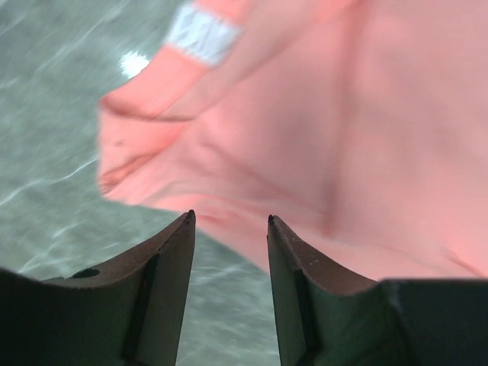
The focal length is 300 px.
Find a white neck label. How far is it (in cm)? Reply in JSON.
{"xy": [200, 33], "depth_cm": 17.6}
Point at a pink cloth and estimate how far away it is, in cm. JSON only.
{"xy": [338, 122], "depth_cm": 19.5}
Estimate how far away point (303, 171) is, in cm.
21.1
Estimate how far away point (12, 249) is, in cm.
25.7
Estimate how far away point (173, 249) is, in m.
0.104
